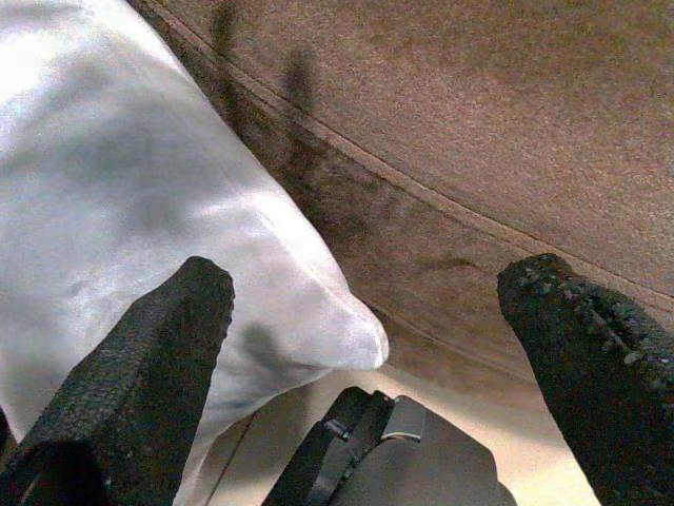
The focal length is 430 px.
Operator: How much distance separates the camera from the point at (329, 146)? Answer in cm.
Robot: 22.1 cm.
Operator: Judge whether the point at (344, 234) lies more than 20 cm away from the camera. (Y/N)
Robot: Y.
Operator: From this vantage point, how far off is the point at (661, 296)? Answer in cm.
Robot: 19.7 cm.
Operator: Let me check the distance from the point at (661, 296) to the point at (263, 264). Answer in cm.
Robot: 18.4 cm.
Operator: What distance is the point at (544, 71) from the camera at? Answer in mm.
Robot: 185 mm.
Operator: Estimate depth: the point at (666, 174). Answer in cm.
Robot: 18.6 cm.
